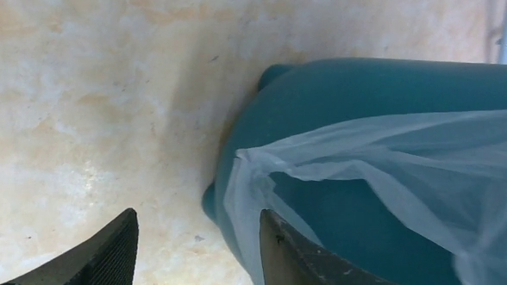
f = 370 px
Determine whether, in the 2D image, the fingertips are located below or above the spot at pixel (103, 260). above
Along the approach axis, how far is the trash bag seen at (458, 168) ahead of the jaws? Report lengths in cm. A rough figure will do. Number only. 2
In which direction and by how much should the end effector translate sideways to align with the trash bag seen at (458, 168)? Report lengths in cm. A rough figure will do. right: 11
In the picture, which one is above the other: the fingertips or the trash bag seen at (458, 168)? the trash bag seen at (458, 168)
